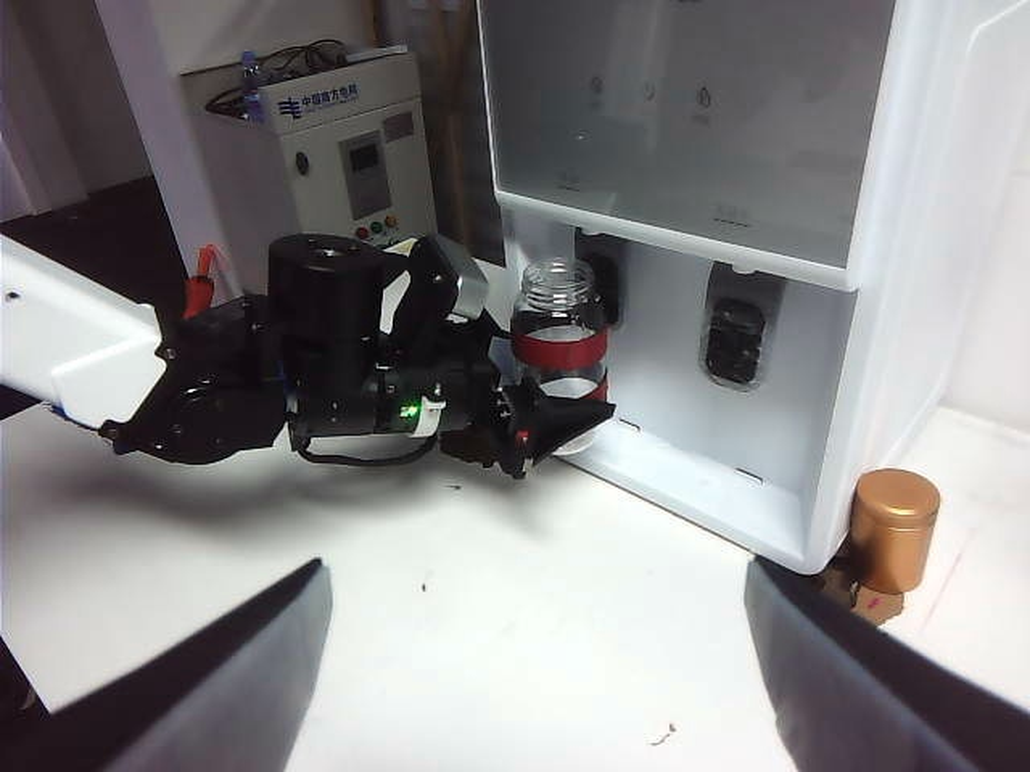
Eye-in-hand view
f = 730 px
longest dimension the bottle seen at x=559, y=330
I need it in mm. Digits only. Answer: 87
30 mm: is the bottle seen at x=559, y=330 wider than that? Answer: Yep.
